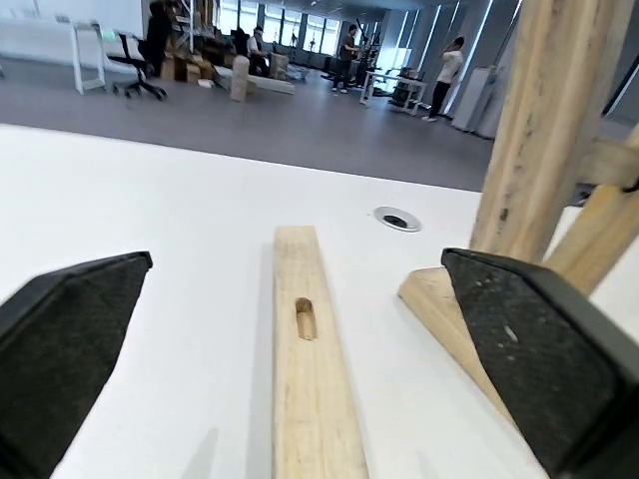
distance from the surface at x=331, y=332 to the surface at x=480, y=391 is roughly 0.10 m
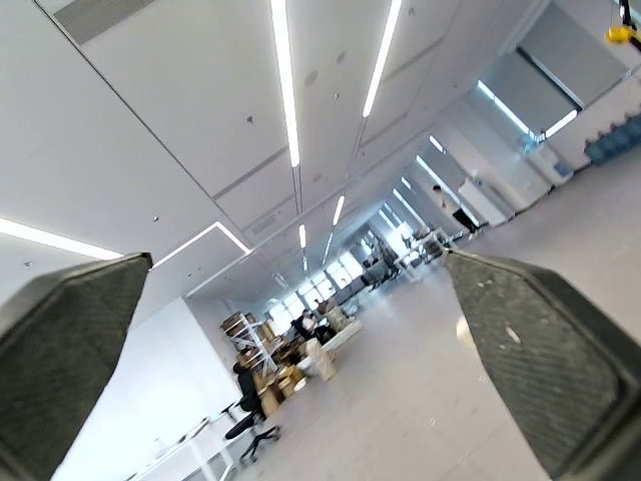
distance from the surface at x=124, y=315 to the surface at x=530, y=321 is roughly 0.10 m
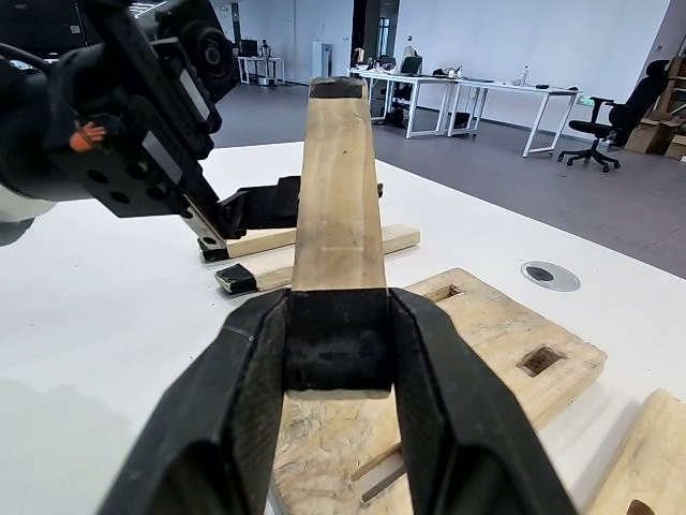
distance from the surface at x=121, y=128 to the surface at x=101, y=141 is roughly 0.01 m
